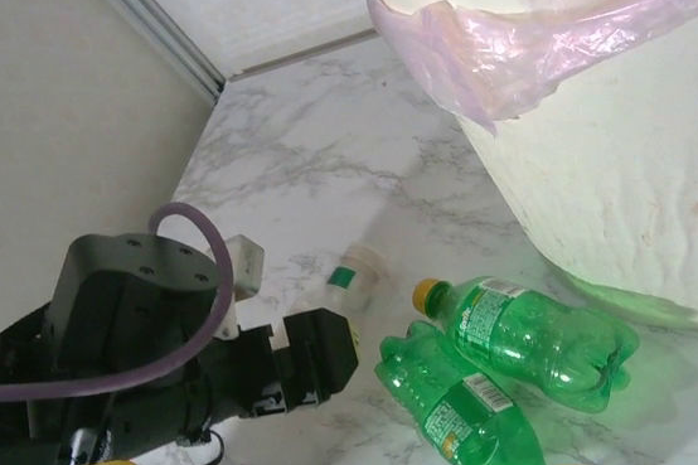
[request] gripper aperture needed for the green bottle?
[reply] 5.8 cm.
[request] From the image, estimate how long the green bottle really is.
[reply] 15.8 cm.
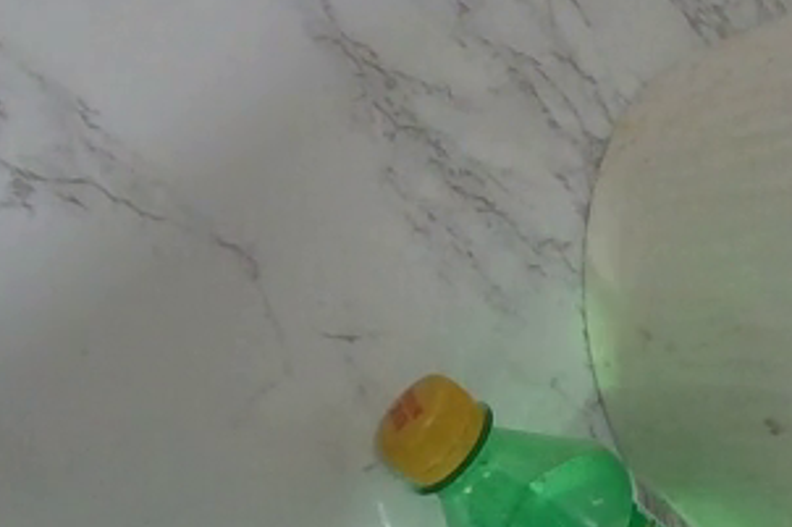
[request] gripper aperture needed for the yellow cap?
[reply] 2.7 cm.
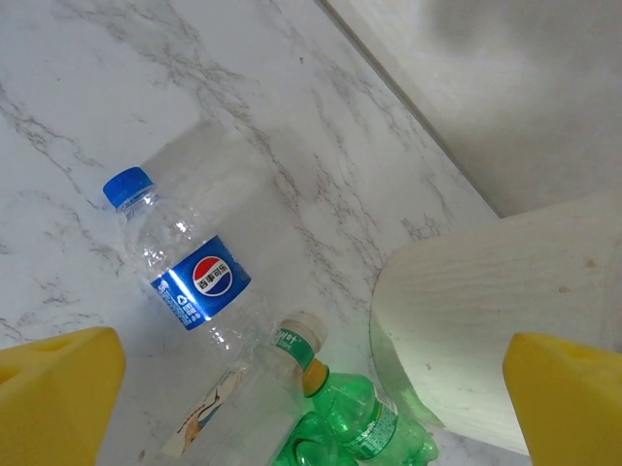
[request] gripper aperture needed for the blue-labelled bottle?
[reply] 5.4 cm.
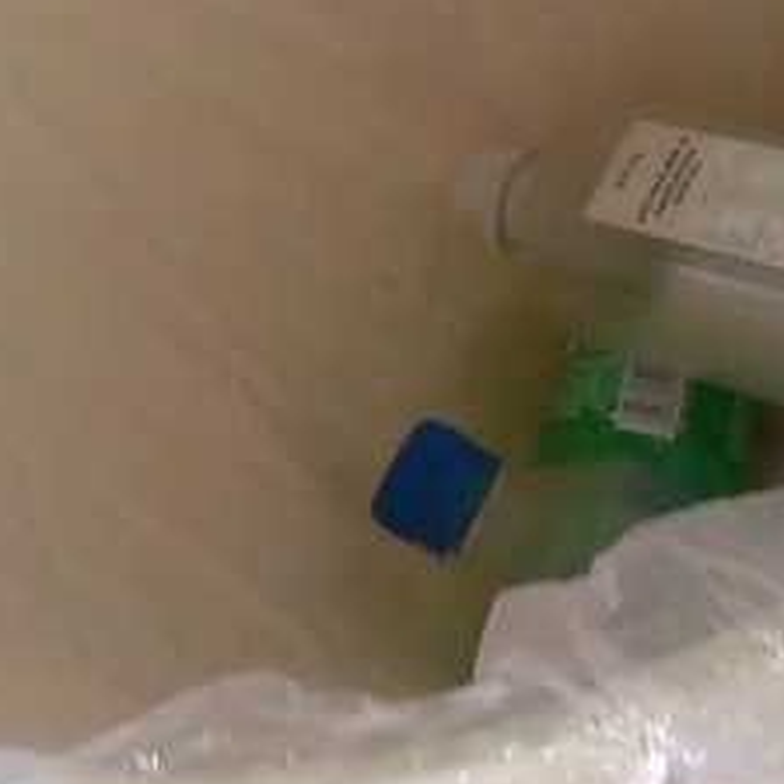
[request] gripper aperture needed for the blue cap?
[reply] 2.8 cm.
